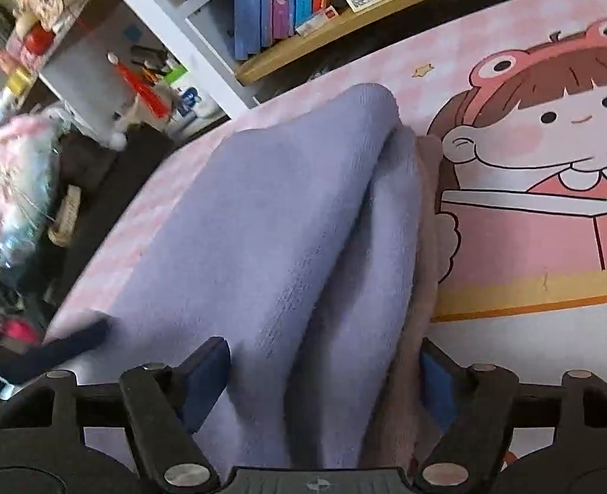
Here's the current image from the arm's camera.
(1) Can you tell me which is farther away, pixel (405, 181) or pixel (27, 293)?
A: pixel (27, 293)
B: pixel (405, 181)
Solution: A
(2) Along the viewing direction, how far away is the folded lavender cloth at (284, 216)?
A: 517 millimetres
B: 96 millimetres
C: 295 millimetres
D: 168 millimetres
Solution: D
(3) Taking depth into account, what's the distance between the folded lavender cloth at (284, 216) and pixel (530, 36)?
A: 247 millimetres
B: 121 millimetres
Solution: A
